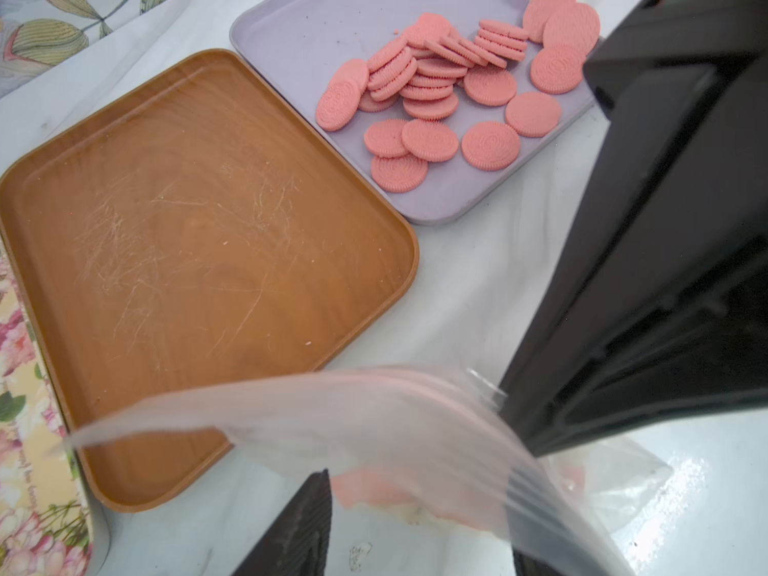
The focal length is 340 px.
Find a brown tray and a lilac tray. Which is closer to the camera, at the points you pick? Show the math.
Brown tray: pixel (209, 253), depth ≈ 24.2 cm
Lilac tray: pixel (295, 39), depth ≈ 32.7 cm
Depths: 24.2 < 32.7
Answer: brown tray
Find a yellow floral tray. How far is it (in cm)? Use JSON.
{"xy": [16, 530], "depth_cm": 18.5}
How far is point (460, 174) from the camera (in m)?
0.251
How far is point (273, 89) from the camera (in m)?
0.292
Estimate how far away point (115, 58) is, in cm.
34.9
